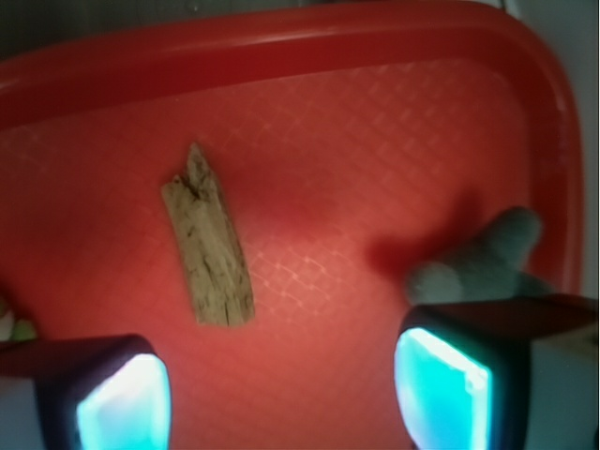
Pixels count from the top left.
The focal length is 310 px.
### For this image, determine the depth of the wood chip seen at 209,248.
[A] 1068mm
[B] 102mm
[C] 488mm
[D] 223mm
[B] 102mm

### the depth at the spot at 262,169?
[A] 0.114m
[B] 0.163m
[A] 0.114m

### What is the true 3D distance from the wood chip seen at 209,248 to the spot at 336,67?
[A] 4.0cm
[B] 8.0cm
[B] 8.0cm

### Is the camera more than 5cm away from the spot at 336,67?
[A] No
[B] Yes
[B] Yes

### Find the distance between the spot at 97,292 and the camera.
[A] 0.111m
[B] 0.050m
[A] 0.111m

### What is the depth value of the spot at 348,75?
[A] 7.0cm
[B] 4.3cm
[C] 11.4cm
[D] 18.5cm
[C] 11.4cm

